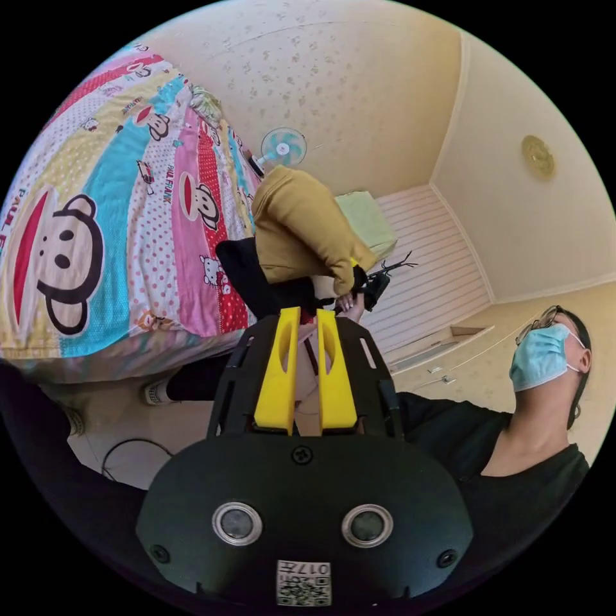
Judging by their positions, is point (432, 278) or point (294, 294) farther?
point (432, 278)

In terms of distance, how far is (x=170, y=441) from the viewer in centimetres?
54.7

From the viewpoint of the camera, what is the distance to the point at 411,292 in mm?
2401

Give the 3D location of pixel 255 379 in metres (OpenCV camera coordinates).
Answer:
(-0.025, 0.028, 0.075)

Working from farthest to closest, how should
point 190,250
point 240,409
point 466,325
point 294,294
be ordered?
point 466,325 > point 294,294 > point 190,250 > point 240,409

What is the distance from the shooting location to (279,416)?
6.3 centimetres

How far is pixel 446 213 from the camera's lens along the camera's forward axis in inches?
89.42

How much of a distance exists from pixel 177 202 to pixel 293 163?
135.6 centimetres

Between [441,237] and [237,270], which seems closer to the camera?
[237,270]

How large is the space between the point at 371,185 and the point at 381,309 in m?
1.837

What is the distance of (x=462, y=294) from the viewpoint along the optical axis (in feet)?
7.289

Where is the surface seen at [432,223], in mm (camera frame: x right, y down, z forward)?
(1967, -1492, 2335)

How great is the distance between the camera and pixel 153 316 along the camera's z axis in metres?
0.212

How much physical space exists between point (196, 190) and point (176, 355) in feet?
1.599

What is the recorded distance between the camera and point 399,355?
2405 millimetres

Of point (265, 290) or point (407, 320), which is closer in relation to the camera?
point (265, 290)

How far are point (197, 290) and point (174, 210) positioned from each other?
0.220m

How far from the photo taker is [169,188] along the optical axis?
1.003ft

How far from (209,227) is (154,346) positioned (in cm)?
36.7

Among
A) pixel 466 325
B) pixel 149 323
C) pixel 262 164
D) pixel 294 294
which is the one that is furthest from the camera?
pixel 466 325

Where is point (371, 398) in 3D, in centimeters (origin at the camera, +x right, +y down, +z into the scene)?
(2.6, 3.5, 6.9)

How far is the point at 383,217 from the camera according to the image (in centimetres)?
212.4

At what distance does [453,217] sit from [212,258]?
3.559 meters
